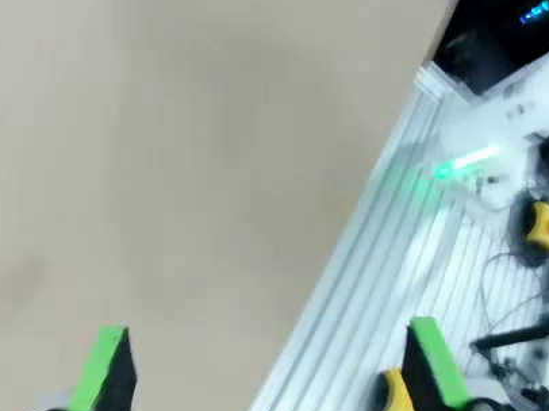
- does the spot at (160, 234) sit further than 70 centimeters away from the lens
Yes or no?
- No
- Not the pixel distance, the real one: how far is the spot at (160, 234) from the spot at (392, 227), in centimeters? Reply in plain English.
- The vector from the spot at (160, 234) to the spot at (392, 227) has a length of 43.8 centimeters.
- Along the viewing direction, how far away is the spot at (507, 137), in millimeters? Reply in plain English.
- Measured from the camera, the spot at (507, 137) is 786 millimeters away.
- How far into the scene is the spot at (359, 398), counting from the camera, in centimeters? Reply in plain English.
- The camera is separated from the spot at (359, 398) by 65.7 centimeters.
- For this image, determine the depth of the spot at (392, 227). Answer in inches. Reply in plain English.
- In this image, the depth of the spot at (392, 227) is roughly 30.7 inches.
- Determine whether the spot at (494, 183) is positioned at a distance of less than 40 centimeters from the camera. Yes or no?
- No
